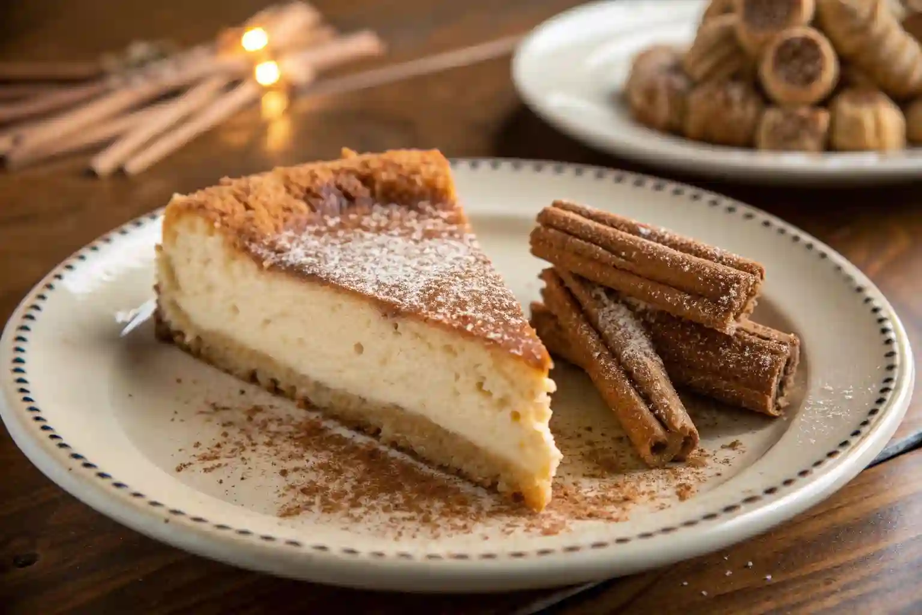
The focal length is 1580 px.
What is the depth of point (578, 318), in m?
0.376
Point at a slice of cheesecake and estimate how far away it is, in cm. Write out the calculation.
Location: (364, 311)
Edges: (173, 197), (558, 452)
Apparent span = √((558 − 173)² + (452 − 197)²) = 462 px
True span ≈ 11.1 cm
Depth = focal length × true span / apparent span = 1580 × 11.1 / 462 = 38.0 cm
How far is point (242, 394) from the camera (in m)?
0.383
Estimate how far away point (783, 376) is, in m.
0.360
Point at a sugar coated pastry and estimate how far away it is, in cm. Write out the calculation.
Location: (658, 89)
Edges: (655, 46), (662, 130)
Apparent span = √((662 − 655)² + (130 − 46)²) = 84 px
True span ≈ 2.6 cm
Depth = focal length × true span / apparent span = 1580 × 2.6 / 84 = 48.9 cm
